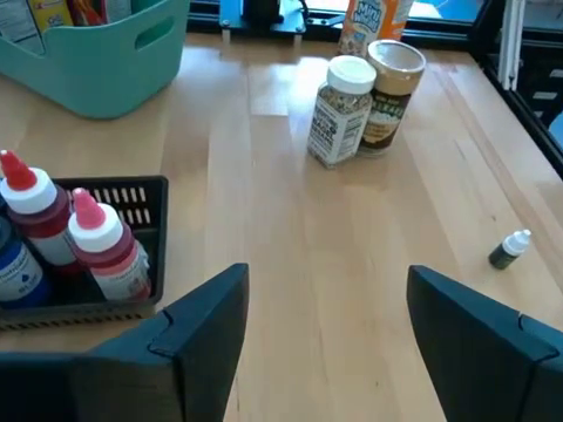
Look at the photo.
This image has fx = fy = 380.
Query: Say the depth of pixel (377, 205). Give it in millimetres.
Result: around 391 millimetres
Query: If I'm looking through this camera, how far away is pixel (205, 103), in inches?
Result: around 18.3 inches
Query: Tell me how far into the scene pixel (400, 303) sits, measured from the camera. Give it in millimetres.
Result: around 323 millimetres
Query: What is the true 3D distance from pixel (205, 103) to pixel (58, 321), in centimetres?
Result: around 29.3 centimetres
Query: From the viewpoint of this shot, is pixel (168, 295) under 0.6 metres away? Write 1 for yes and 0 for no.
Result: 1
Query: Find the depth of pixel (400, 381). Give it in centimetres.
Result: around 28.1 centimetres
